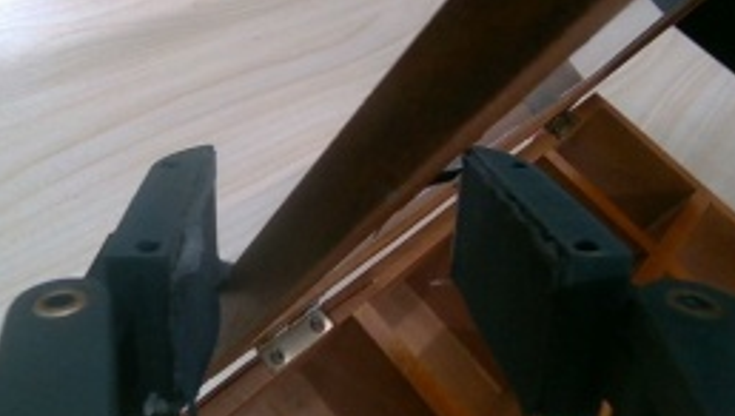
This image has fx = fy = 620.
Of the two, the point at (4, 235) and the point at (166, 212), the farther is the point at (4, 235).
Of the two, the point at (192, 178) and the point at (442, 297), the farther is the point at (442, 297).
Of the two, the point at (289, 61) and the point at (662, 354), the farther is the point at (289, 61).
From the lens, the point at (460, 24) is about 6.2 cm away.
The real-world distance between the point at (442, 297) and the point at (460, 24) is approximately 21.3 cm.
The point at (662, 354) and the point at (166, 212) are 5.9 cm apart.
